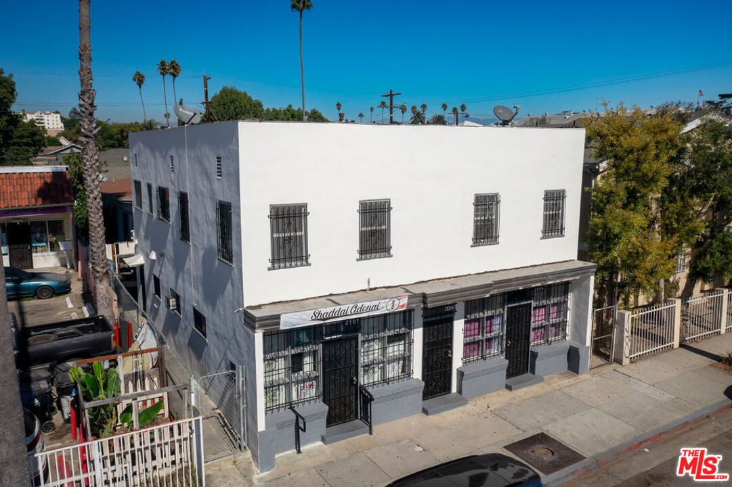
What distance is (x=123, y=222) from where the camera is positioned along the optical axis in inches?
1046

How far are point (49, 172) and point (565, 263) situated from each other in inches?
894

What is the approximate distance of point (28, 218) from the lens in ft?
85.7

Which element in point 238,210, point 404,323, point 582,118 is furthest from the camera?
point 582,118

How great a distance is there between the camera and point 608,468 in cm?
1112

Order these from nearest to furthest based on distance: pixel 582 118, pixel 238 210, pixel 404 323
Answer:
pixel 238 210 → pixel 404 323 → pixel 582 118

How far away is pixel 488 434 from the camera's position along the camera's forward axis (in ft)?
40.0

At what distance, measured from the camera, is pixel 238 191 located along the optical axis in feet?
34.4

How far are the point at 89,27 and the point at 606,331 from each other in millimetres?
17937

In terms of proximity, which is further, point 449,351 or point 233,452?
point 449,351

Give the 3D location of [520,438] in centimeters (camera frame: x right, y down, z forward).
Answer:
(332, 421, 1203)

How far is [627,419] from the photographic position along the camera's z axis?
42.1ft

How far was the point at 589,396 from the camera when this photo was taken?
1402 centimetres

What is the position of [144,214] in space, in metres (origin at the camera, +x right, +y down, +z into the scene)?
(-7.39, -0.98, 18.64)

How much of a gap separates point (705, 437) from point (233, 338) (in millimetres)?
10543

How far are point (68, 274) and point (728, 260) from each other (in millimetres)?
26220

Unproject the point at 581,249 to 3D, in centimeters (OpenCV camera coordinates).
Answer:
(668, 20, 1733)

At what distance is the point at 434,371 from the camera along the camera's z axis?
13.6 meters

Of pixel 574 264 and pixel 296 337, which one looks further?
pixel 574 264

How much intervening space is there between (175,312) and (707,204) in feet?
52.5

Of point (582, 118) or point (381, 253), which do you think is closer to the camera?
point (381, 253)

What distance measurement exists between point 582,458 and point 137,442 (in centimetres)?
851

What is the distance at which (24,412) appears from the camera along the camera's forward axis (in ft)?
35.6
